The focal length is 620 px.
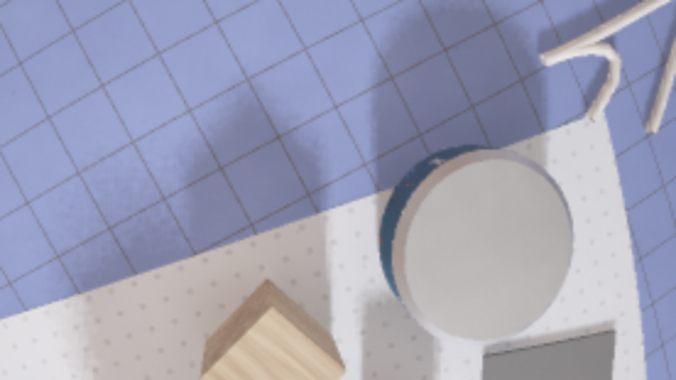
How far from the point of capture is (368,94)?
0.27m

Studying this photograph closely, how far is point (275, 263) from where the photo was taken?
0.28m

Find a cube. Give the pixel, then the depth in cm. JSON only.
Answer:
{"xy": [273, 356], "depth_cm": 23.8}

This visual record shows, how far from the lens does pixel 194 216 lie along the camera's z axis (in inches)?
10.54

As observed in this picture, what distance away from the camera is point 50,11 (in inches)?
9.67

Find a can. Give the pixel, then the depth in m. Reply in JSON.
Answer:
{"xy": [476, 243], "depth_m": 0.252}

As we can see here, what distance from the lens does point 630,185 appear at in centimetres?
30.1
